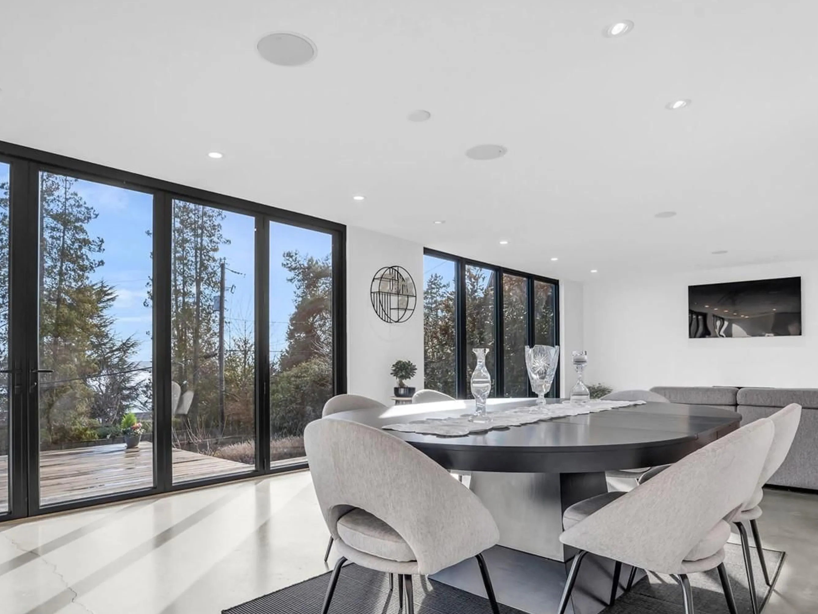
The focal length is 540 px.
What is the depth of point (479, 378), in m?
2.350
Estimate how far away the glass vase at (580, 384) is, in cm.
298.0
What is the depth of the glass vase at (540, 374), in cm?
249.2
